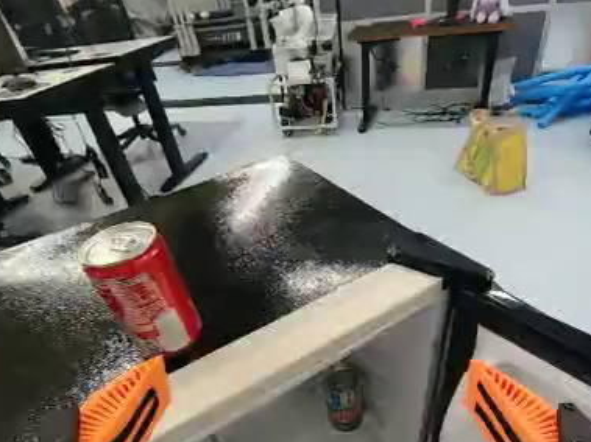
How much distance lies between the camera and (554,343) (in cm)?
27.4

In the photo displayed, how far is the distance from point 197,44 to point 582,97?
16.220 feet

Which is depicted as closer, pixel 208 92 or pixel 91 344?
pixel 91 344

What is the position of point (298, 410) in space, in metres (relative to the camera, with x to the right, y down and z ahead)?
(0.005, 0.350, 0.642)

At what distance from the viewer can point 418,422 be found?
1.594ft

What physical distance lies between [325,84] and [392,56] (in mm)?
698

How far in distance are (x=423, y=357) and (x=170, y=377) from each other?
0.943ft

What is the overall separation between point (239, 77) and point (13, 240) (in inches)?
148.53

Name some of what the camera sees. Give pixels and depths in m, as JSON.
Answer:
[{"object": "red can", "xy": [142, 288], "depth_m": 0.269}, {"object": "dark can", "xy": [345, 397], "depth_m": 0.556}, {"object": "yellow bag", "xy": [493, 154], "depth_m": 1.971}, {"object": "open fridge", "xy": [318, 316], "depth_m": 0.323}]

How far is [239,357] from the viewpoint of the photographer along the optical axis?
29.6cm

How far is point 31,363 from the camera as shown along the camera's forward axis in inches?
13.26

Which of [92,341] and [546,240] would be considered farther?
[546,240]

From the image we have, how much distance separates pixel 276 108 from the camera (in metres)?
3.248

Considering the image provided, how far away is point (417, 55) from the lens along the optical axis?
3.220 meters

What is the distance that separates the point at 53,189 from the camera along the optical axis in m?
2.931

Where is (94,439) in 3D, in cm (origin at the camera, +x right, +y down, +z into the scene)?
(-6.7, 7.3, 11.6)

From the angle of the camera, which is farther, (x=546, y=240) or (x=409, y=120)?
(x=409, y=120)

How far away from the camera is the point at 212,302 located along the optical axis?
0.363m
